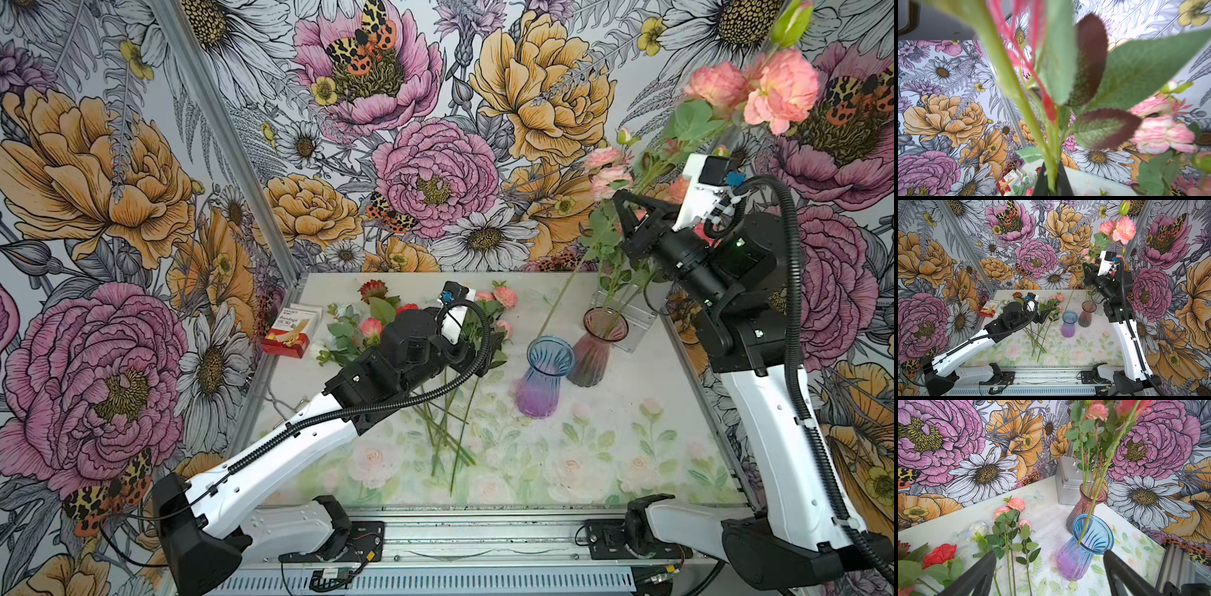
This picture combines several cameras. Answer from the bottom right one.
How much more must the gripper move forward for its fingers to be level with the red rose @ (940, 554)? 161 millimeters
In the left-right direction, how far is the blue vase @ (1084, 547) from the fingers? 71 millimeters to the right
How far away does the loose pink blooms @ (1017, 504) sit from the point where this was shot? 479 millimeters
